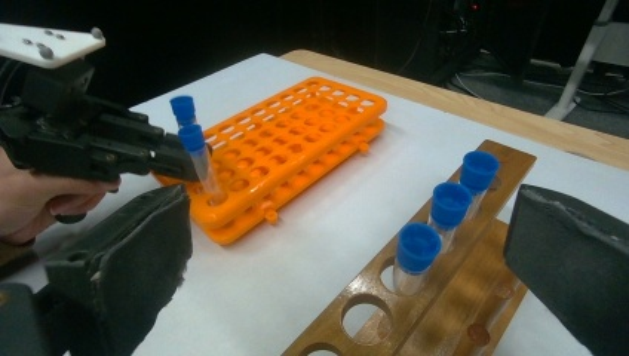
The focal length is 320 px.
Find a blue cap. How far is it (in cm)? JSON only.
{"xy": [417, 236], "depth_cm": 13.0}
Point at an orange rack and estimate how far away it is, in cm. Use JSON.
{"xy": [281, 144], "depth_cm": 33.1}
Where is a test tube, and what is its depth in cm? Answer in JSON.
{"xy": [190, 132], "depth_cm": 22.3}
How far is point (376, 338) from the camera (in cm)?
20.3
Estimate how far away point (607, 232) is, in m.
0.063
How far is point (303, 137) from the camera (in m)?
0.325
